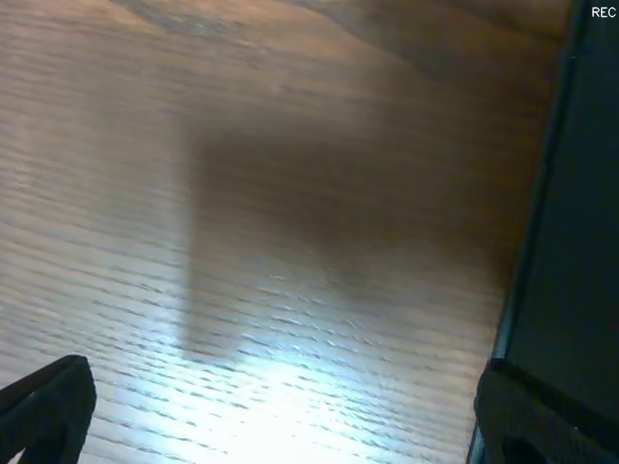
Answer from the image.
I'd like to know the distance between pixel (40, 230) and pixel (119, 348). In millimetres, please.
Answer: 49 mm
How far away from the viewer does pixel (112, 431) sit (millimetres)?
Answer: 142 mm
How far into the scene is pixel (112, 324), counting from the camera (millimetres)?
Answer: 140 mm
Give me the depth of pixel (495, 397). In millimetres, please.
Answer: 89 mm
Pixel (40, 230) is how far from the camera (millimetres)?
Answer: 138 mm
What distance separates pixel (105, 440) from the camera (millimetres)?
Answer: 142 mm
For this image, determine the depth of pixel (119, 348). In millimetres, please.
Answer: 141 mm
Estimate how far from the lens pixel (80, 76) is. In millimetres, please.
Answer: 135 mm
